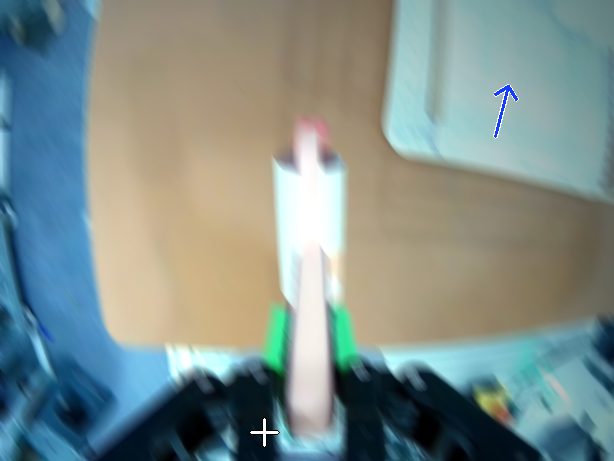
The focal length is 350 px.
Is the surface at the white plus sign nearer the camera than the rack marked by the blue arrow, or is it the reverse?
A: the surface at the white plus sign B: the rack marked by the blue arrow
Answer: A
